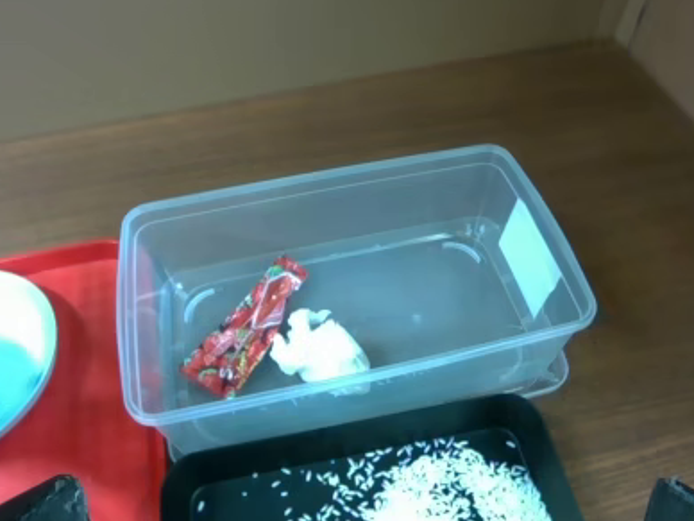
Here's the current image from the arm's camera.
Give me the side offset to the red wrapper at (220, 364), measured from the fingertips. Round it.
12cm to the left.
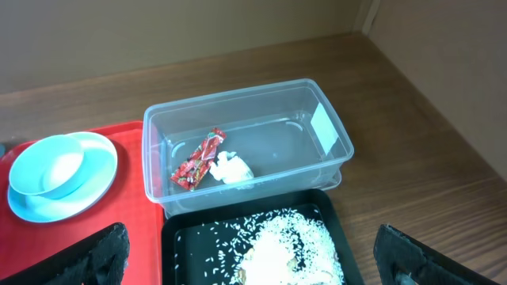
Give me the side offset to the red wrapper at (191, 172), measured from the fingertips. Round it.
11cm to the left.
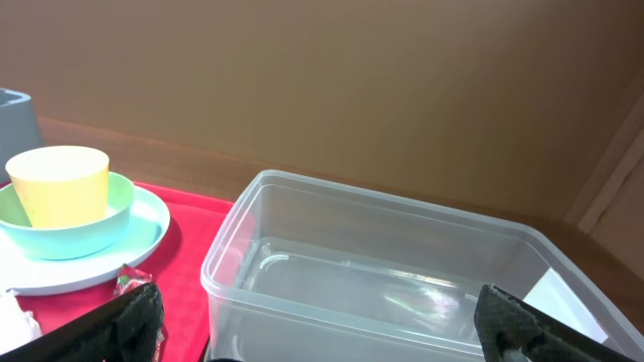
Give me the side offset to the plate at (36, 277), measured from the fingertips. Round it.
25cm to the left.
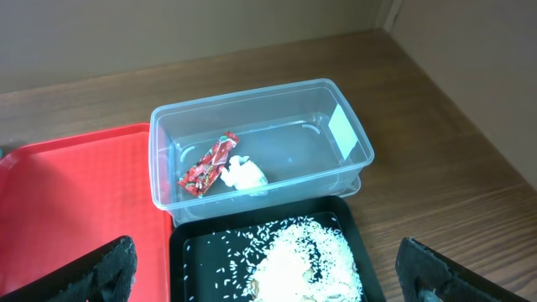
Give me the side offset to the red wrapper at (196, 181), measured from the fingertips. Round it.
12cm to the left.
